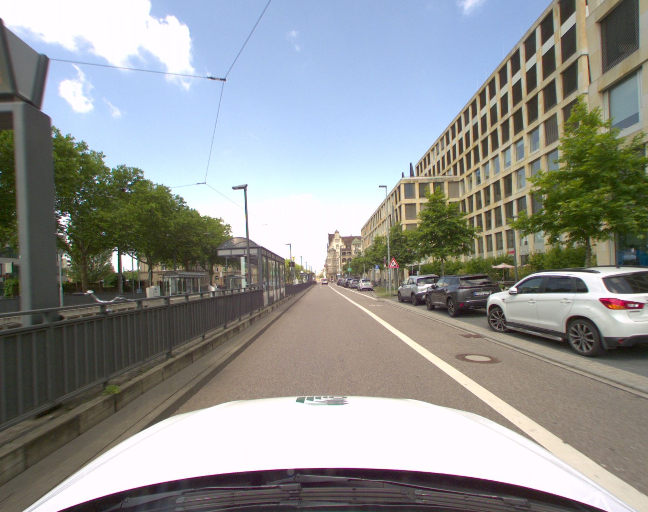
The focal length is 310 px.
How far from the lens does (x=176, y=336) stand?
5.07 metres

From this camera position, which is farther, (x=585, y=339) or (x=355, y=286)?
(x=355, y=286)

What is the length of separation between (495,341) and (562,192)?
6.45m

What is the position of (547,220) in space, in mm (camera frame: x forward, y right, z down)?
(11010, 7606, -1176)

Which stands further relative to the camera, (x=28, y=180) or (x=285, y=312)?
(x=285, y=312)

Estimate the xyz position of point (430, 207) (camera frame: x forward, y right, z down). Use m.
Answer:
(24.78, 8.22, -3.62)

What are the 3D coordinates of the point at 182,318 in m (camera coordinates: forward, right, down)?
(5.34, -2.47, 1.07)

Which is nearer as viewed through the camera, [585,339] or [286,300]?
[585,339]

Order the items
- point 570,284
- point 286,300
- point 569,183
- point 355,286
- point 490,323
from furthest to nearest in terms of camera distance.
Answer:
point 355,286
point 286,300
point 569,183
point 490,323
point 570,284

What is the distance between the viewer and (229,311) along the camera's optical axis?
26.2 feet

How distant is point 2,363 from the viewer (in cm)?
226

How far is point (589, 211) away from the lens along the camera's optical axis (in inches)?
389

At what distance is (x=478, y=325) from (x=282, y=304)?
10.5 meters

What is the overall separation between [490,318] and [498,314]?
0.81 feet

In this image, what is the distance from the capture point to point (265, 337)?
8045 millimetres

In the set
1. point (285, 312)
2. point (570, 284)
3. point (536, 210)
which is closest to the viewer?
point (570, 284)

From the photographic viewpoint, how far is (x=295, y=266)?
31230 millimetres

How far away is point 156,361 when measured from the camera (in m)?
4.50

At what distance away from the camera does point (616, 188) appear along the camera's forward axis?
10.8 meters

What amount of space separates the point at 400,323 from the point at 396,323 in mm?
154

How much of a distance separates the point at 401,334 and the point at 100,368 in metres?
6.96

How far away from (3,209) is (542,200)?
34.0 meters

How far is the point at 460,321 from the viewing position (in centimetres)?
1058
